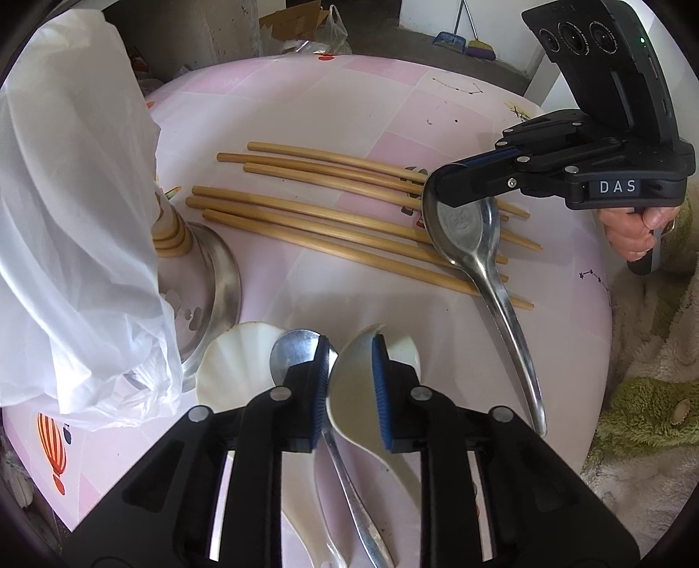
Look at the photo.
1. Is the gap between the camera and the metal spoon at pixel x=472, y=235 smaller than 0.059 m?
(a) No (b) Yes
(a) No
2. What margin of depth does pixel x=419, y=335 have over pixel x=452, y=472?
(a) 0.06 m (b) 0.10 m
(b) 0.10 m
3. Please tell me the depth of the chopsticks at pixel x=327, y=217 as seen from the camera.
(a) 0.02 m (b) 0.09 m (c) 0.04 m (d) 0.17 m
(d) 0.17 m
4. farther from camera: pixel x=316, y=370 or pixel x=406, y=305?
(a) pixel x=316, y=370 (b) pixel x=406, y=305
(b) pixel x=406, y=305
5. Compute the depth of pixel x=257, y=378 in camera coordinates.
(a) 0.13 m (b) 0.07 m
(a) 0.13 m
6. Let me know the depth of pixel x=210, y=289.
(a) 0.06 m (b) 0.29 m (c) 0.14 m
(c) 0.14 m
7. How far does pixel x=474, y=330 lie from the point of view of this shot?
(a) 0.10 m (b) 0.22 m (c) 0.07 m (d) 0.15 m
(d) 0.15 m
